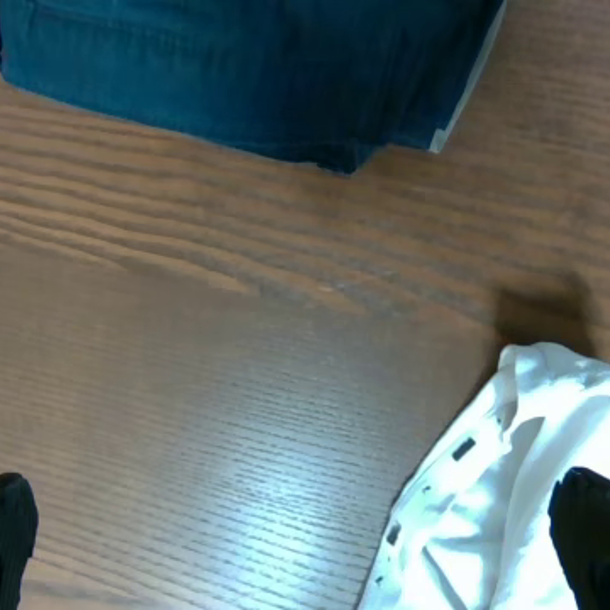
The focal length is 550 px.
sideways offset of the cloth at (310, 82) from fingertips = right 0.007 m
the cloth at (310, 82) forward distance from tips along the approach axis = 0.175 m
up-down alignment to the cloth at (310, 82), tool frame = up 0.055 m
